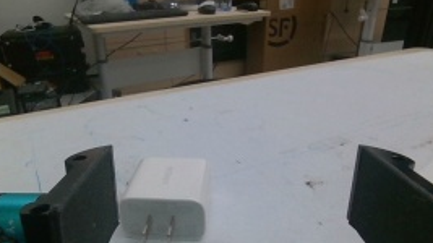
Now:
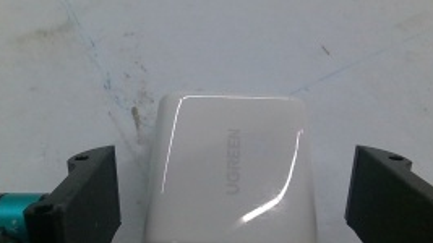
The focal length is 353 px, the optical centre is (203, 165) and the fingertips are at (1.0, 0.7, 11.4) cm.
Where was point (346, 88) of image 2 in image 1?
[246, 175]
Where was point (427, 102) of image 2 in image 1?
[292, 180]
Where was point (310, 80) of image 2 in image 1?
[227, 172]
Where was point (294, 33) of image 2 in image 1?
[222, 155]
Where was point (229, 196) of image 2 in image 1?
[163, 184]
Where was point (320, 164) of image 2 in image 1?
[222, 201]
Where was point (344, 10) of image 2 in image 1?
[252, 147]
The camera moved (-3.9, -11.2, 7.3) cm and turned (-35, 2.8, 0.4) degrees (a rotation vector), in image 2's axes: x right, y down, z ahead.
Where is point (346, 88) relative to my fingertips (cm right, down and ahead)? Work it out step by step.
In image 1: (246, 175)
Lens distortion: small
With the camera's turn undone = (246, 175) rotated by (35, -2.8, -0.4) degrees = (234, -67)
Parallax in y = -67 - 88 = -155 px
Pixels from centre = -67 - 165 = -232 px
Depth = (focal length * move down - pixels from centre * move ahead) / parallax = (353 * (-11.2) - (-232) * 7.3) / (-155) = (-3953.6 - (-1693.6)) / (-155) = -2260 / (-155) = 14.6 cm
Right of the camera = (x - centre x) * depth / focal length = (346 - 203) * 14.6 / 353 = 5.9 cm
Down from the camera = (y - centre y) * depth / focal length = (88 - 165) * 14.6 / 353 = -3.2 cm
Offset = (right, down, depth) - fingertips = (5.9, -3.2, 14.6) - (1.0, 0.7, 11.4) = (4.9, -3.9, 3.2) cm
Would the fingertips close on that exact spot? no
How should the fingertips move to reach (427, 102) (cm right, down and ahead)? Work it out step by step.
In image 1: (292, 180)
Lens distortion: small
With the camera's turn undone = (292, 180) rotated by (35, -2.8, -0.4) degrees = (287, -60)
Parallax in y = -60 - 102 = -162 px
Pixels from centre = -60 - 165 = -225 px
Depth = (focal length * move down - pixels from centre * move ahead) / parallax = (353 * (-11.2) - (-225) * 7.3) / (-162) = (-3953.6 - (-1642.5)) / (-162) = -2311.1 / (-162) = 14.3 cm
Right of the camera = (x - centre x) * depth / focal length = (427 - 203) * 14.3 / 353 = 9.1 cm
Down from the camera = (y - centre y) * depth / focal length = (102 - 165) * 14.3 / 353 = -2.6 cm
Offset = (right, down, depth) - fingertips = (9.1, -2.6, 14.3) - (1.0, 0.7, 11.4) = (8.1, -3.3, 2.9) cm
Would the fingertips close on that exact spot? no
